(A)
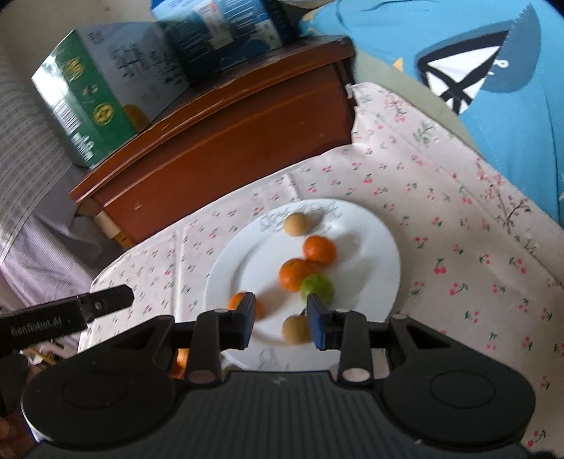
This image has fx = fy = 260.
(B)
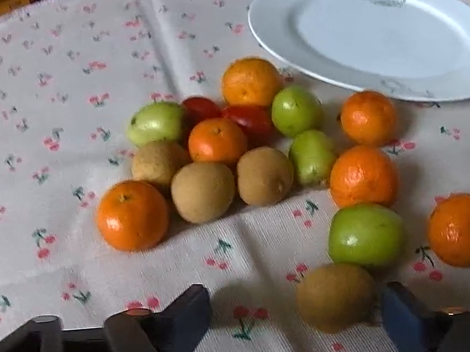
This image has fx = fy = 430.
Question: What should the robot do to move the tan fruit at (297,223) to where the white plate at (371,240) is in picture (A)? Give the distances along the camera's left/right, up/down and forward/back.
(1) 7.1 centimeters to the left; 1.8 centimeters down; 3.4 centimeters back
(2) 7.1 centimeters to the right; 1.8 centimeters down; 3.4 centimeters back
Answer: 2

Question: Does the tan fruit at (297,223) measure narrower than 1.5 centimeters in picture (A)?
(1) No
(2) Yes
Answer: 1

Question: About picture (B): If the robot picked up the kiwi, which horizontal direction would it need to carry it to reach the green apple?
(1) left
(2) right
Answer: 2

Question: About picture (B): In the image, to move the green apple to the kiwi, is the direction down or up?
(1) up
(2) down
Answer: 2

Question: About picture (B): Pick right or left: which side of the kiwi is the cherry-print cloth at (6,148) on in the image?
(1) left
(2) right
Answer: 1

